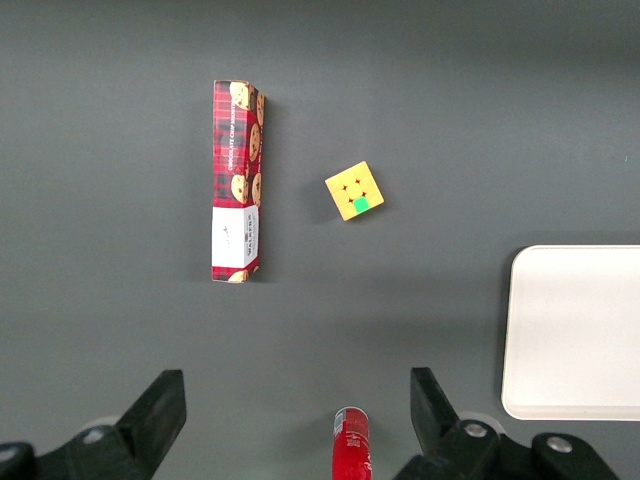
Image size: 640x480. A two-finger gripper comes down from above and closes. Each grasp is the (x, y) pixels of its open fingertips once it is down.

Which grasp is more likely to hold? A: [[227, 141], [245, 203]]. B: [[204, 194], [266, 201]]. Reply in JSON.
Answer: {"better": "B", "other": "too_narrow"}

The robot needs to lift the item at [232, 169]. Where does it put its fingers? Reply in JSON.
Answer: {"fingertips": [[206, 183], [266, 182]]}

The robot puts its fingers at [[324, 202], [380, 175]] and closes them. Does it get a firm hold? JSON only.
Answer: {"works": true}

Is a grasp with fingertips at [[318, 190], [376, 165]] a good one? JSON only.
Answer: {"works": true}

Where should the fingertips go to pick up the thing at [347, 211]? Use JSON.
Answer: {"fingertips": [[327, 204], [379, 178]]}

